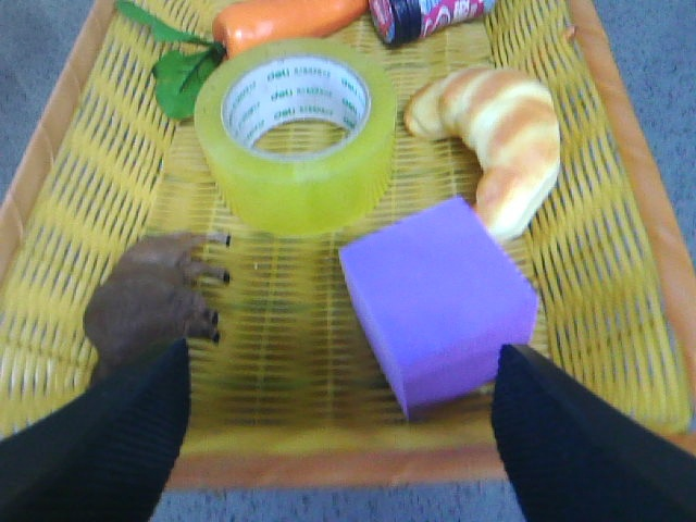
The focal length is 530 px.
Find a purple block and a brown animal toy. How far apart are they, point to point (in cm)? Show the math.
Purple block: at (440, 296), depth ≈ 20.7 cm
Brown animal toy: at (146, 307), depth ≈ 24.1 cm
Offset across the image ≈ 12.6 cm
Depth offset = 24.1 − 20.7 = 3.4 cm
Total distance = √(offset across the image² + depth offset²) = √(12.6² + 3.4²) = 13.1 cm
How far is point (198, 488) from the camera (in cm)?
17.0
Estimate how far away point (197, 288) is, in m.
0.266
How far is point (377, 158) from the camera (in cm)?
28.3
